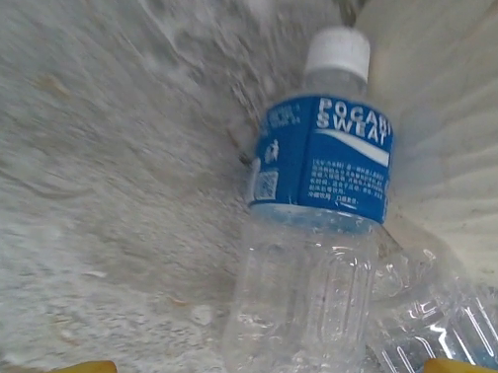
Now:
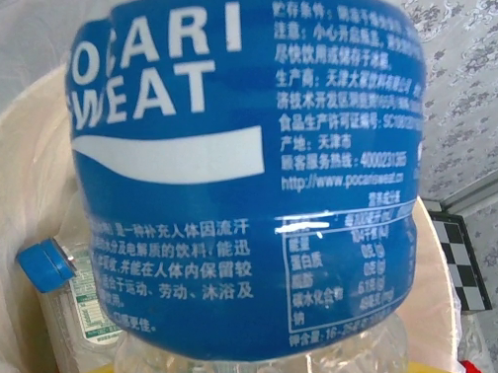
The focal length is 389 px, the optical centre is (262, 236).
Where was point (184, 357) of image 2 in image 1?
moved
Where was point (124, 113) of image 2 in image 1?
moved
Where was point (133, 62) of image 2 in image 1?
moved
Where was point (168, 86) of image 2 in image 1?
moved
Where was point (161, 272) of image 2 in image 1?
moved
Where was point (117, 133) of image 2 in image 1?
moved
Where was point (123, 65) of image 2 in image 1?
moved
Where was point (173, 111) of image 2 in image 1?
moved
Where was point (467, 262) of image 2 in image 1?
out of view
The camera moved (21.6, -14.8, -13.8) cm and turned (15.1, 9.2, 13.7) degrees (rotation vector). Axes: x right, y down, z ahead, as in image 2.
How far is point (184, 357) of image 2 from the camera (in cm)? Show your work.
Same point in image 1: it moved, so can't triangulate
Depth ≈ 6.1 cm
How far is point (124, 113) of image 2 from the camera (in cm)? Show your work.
Same point in image 1: it moved, so can't triangulate
Depth ≈ 5.7 cm
